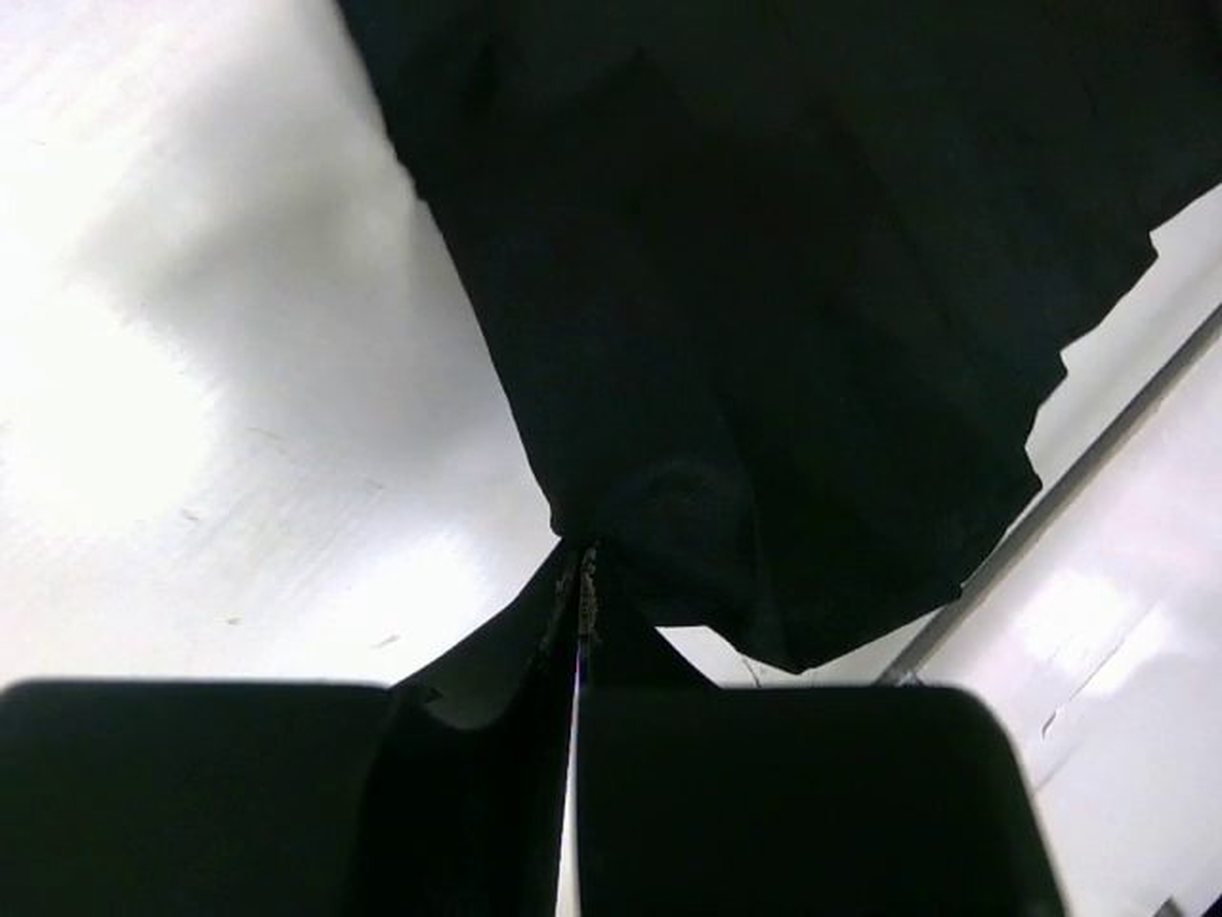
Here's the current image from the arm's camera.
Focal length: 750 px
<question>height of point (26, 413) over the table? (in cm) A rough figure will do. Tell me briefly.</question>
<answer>It's 0 cm up.</answer>
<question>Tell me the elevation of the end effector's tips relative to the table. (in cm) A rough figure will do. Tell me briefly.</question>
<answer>The tips are 15 cm up.</answer>
